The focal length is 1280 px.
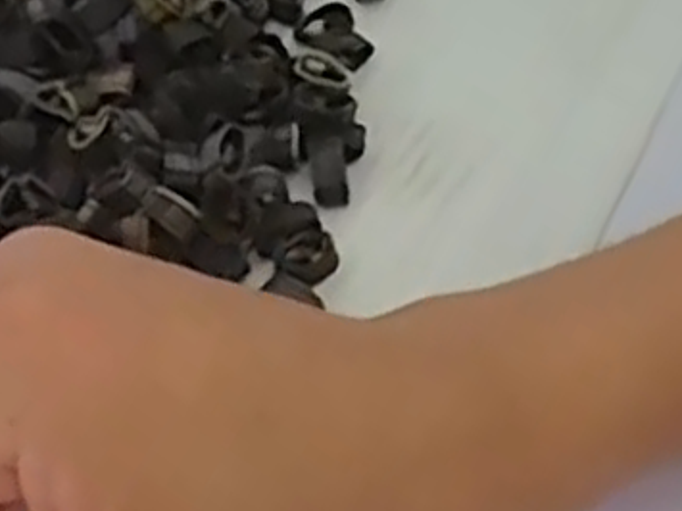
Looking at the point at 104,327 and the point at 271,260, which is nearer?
the point at 104,327

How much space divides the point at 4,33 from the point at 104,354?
0.206m

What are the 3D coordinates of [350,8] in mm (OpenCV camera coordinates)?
(3, -78, 410)

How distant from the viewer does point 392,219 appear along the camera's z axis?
36.6 centimetres

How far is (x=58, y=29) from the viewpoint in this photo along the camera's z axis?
0.374 m

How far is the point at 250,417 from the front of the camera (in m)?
0.208

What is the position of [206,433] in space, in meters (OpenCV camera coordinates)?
(-0.021, 0.028, 0.201)

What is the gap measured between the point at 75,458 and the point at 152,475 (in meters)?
0.012

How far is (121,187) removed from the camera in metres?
0.345

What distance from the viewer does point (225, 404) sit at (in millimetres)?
206

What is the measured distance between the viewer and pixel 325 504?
0.699 ft

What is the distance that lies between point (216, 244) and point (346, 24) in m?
0.094

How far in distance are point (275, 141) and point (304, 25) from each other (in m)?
0.056

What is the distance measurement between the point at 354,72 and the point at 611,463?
0.173 m

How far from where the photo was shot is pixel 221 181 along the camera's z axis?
34.5 cm

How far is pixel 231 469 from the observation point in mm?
202

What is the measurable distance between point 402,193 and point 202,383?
172 millimetres

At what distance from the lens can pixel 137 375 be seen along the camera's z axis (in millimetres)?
198

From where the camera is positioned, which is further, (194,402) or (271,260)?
(271,260)

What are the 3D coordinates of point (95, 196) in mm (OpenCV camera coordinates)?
(-67, -16, 351)
